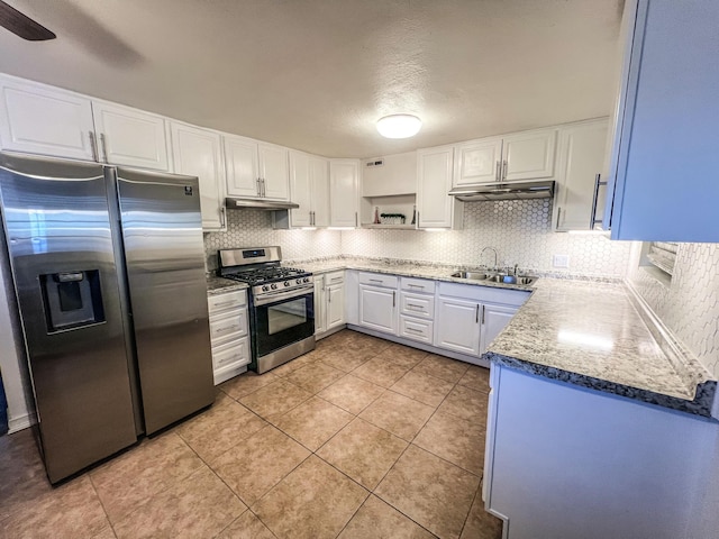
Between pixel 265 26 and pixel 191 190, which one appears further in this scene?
pixel 191 190

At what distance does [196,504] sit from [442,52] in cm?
273

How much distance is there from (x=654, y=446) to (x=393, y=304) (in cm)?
268

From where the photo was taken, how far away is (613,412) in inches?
40.7

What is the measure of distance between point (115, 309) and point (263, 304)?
46.6 inches

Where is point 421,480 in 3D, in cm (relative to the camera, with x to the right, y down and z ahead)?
(37, 126, 174)

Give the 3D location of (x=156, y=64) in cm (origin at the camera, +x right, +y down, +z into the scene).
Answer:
(-112, -113, 161)

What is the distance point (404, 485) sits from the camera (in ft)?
5.58

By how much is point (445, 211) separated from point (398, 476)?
8.32 ft

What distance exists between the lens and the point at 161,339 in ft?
6.79

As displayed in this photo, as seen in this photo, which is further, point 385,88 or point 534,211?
point 534,211

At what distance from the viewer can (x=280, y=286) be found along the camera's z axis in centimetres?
300

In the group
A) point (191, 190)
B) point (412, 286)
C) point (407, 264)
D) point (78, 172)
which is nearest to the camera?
point (78, 172)

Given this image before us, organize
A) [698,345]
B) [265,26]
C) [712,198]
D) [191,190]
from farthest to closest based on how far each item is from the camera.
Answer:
[191,190]
[265,26]
[698,345]
[712,198]

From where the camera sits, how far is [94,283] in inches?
69.6

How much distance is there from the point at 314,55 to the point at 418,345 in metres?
3.04

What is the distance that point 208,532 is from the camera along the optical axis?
4.74 feet

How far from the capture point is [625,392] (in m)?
0.98

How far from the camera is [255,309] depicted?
2816 millimetres

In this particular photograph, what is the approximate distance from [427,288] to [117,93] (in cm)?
308

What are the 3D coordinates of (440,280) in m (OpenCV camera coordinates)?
(0.88, 0.12, 3.16)

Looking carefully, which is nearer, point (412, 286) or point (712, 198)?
point (712, 198)

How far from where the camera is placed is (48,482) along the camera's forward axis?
5.68 feet
